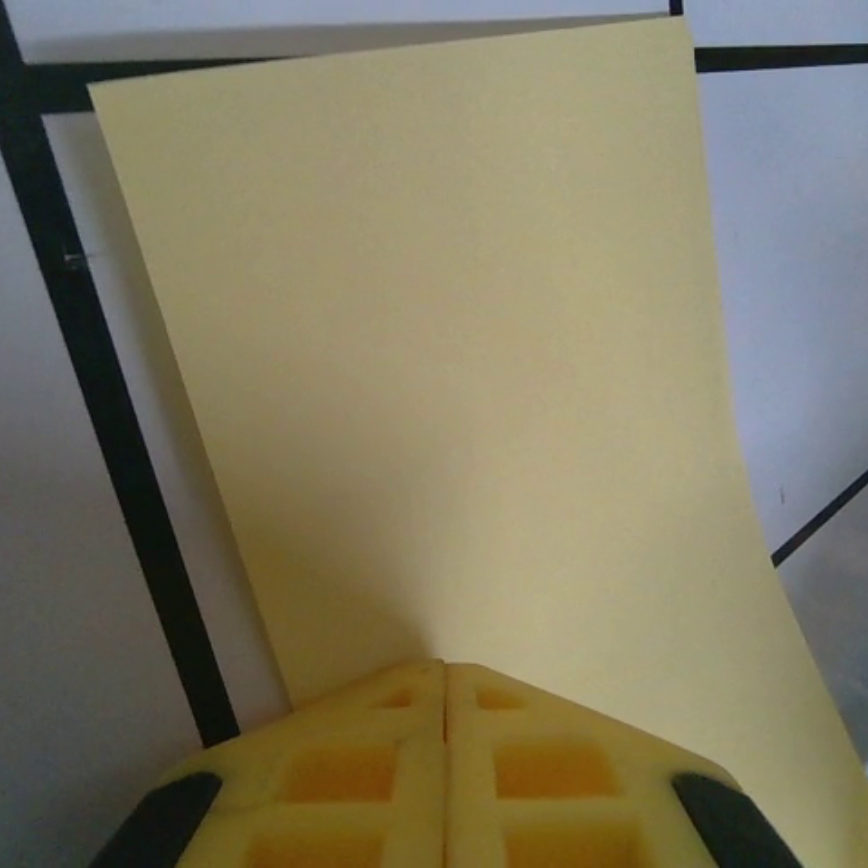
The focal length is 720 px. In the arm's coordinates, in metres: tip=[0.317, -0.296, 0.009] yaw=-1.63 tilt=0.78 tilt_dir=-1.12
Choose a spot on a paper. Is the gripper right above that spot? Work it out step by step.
Paper: pixel (433, 362)
Spot straight below the gripper: (432, 694)
Gap right in the picture ≈ -0.001 m
Gap up in the picture ≈ 0.044 m
Picture right, in the arm's axes = (cos(yaw), sin(yaw)) = (cos(-1.63), sin(-1.63)) = (-0.059, -0.998)
Picture up, in the arm's axes = (-sin(yaw), cos(yaw)) = (0.998, -0.059)
Move = gap right × picture right + gap up × picture up = -0.001 × (-0.059, -0.998) + 0.044 × (0.998, -0.059) = (0.044, -0.002) m
Goal = tip + move = (0.317, -0.296) + (0.044, -0.002) = (0.361, -0.298) m
Distance to move = √(0.044² + (-0.002)²) = 0.044 m
Lined up (within 0.02 m)? 0.044 ≥ 0.02, so no
